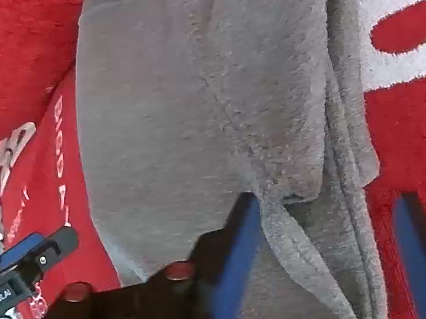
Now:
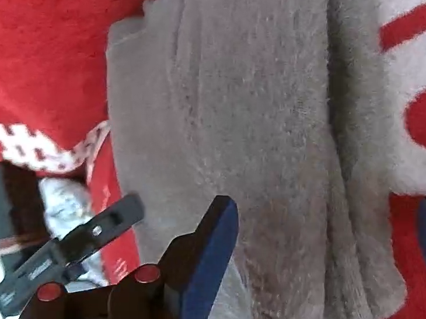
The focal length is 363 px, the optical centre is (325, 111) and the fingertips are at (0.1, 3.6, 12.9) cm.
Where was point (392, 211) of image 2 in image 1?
[365, 108]
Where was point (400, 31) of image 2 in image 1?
out of view
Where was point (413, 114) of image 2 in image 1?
[377, 32]
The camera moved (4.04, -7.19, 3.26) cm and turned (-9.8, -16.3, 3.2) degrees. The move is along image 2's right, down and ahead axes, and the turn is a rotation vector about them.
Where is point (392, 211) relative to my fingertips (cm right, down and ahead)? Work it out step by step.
Match in image 1: (365, 108)
Lens distortion: small
With the camera's turn undone = (365, 108) rotated by (9.8, 16.3, -3.2) degrees = (476, 37)
Parallax in y = 37 - 211 = -174 px
Pixels from centre = 37 - 111 = -74 px
Depth = (focal length * move down - pixels from centre * move ahead) / parallax = (363 * (-7.19) - (-74) * 3.26) / (-174) = (-2609.97 - (-241.24)) / (-174) = -2368.73 / (-174) = 13.6 cm
Right of the camera ~ 2.6 cm
Down from the camera ~ 3.9 cm
From the fingertips = (right, down, depth) - fingertips = (2.6, 3.9, 13.6) - (0.1, 3.6, 12.9) = (2.5, 0.3, 0.7) cm
Between the fingers? maybe
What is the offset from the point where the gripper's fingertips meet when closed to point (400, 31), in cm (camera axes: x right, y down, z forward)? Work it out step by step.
Match in image 1: out of view, so can't triangulate
Depth ~ 12.4 cm
Right of the camera ~ 2.7 cm
Down from the camera ~ -2.8 cm
From the fingertips = (right, down, depth) - fingertips = (2.7, -2.8, 12.4) - (0.1, 3.6, 12.9) = (2.6, -6.4, -0.5) cm
Between the fingers? no
